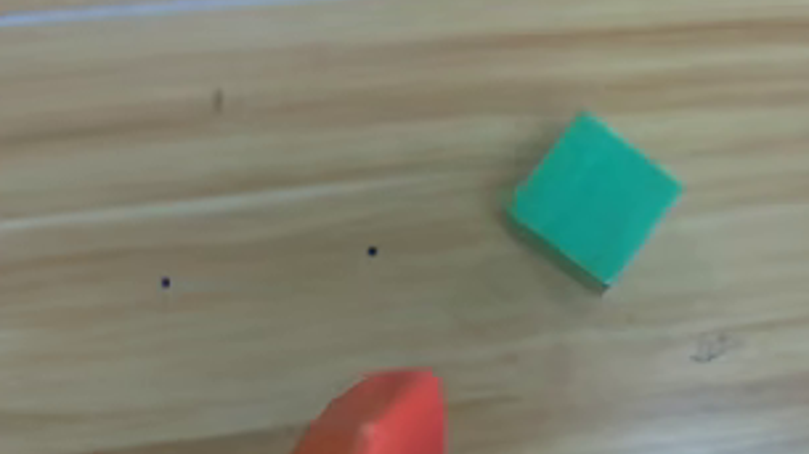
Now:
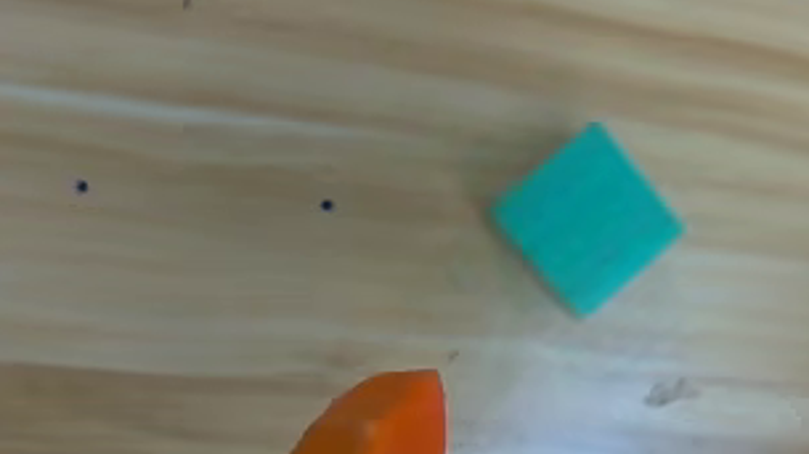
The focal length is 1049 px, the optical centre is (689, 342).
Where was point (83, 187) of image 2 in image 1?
[167, 282]
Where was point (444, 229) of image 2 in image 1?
[478, 248]
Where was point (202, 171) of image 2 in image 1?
[262, 245]
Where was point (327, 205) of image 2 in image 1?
[373, 251]
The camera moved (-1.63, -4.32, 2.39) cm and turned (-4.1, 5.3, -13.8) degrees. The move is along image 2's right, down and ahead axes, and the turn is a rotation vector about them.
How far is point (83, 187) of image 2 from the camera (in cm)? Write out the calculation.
Same point in image 1: (167, 282)
Lens distortion: small
With the camera's turn undone = (167, 282) rotated by (4.1, -5.3, 13.8) degrees = (75, 59)
Disparity in y = 59 - 187 = -128 px
Pixels from centre = 59 - 342 = -283 px
Depth = (focal length * move down - pixels from centre * move ahead) / disparity = (1049 * (-4.32) - (-283) * 2.39) / (-128) = (-4531.68 - (-676.37)) / (-128) = -3855.31 / (-128) = 30.1 cm
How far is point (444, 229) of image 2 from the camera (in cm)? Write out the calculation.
Same point in image 1: (478, 248)
Lens distortion: small
With the camera's turn undone = (478, 248) rotated by (4.1, -5.3, 13.8) degrees = (412, 108)
Disparity in y = 108 - 229 = -121 px
Pixels from centre = 108 - 342 = -234 px
Depth = (focal length * move down - pixels from centre * move ahead) / disparity = (1049 * (-4.32) - (-234) * 2.39) / (-121) = (-4531.68 - (-559.26)) / (-121) = -3972.42 / (-121) = 32.8 cm
